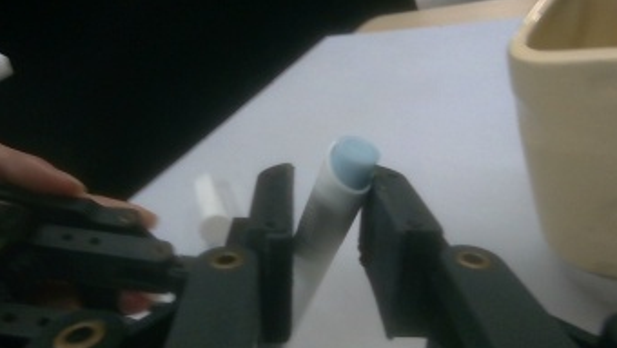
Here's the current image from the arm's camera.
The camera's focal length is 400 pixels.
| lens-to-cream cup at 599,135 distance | 12.5 centimeters |
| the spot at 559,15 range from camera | 15.4 centimeters |
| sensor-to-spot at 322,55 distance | 54.5 centimeters |
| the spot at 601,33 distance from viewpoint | 16.8 centimeters |
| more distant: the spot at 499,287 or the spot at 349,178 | The spot at 349,178 |
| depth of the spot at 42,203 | 14.2 centimeters |
